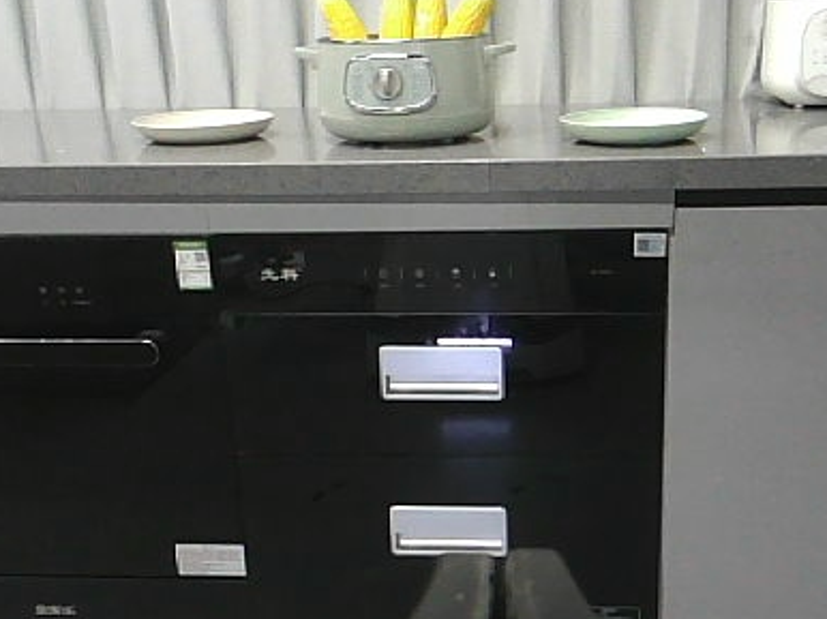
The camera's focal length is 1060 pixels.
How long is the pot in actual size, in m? roughly 0.23m
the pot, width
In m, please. roughly 0.12m
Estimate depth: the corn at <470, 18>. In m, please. roughly 1.43m
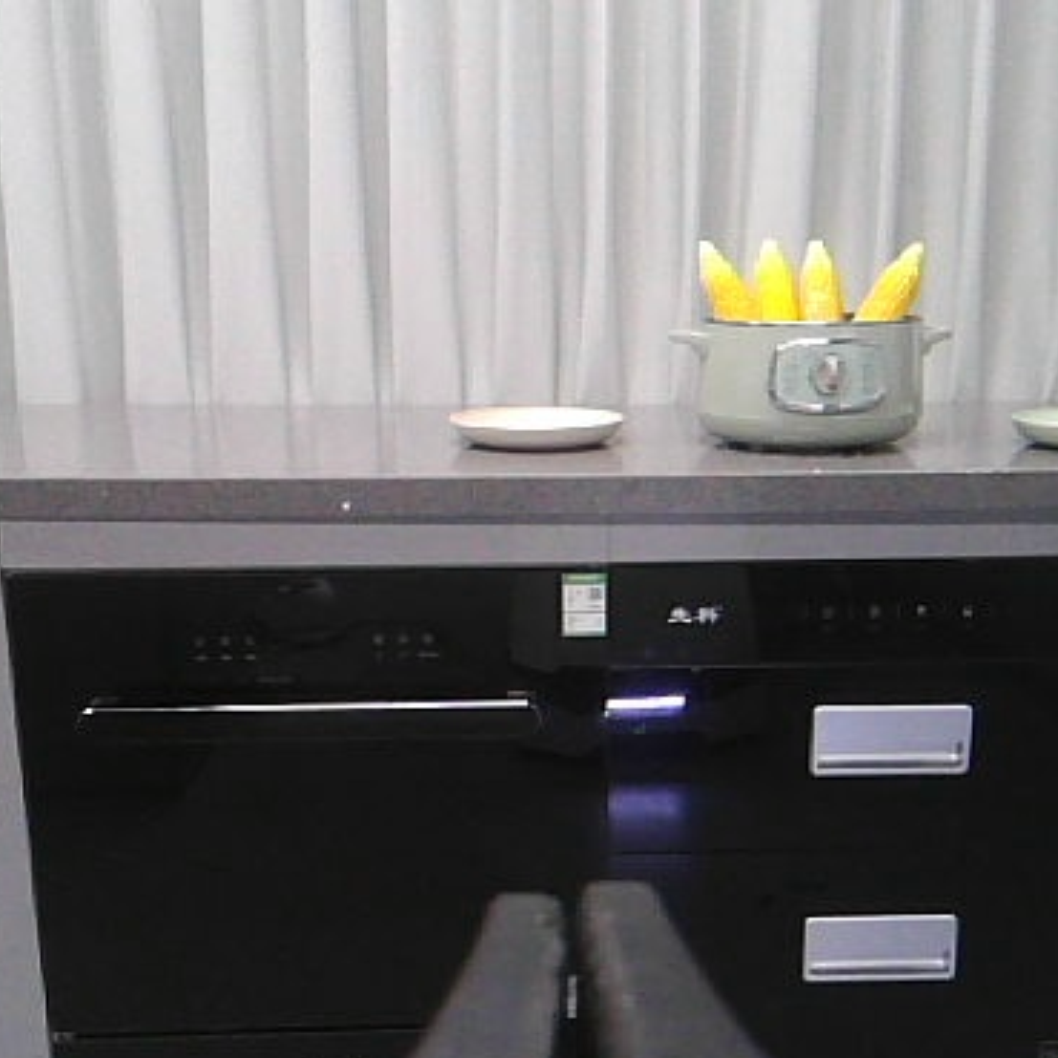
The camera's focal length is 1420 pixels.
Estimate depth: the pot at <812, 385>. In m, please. roughly 1.43m
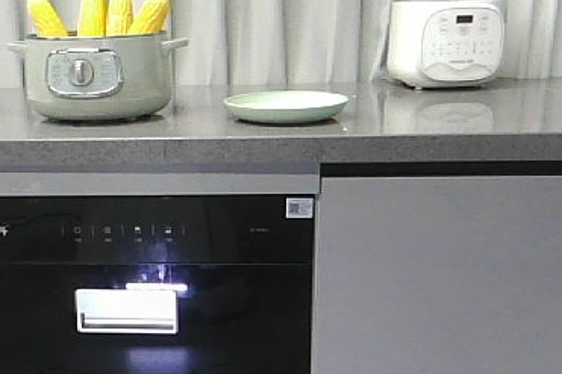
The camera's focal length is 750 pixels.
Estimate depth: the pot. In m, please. roughly 1.23m
